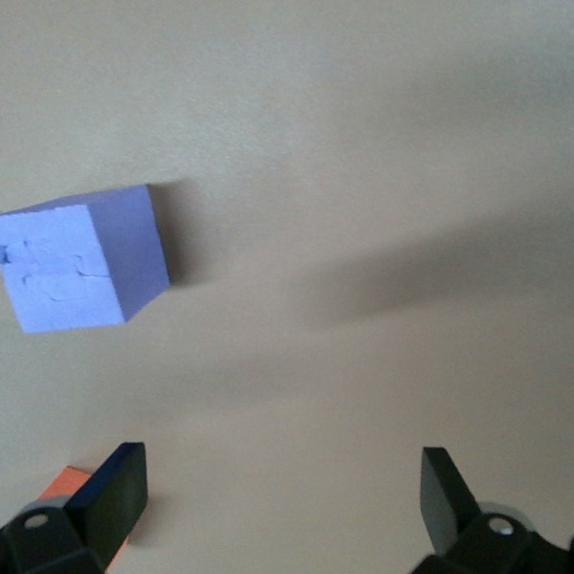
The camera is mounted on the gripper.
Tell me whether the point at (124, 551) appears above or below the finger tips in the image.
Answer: Below
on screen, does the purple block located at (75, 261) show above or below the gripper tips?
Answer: Above
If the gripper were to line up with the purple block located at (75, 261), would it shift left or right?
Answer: Left
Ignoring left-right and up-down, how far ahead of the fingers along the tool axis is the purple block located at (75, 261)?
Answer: 6.8 cm
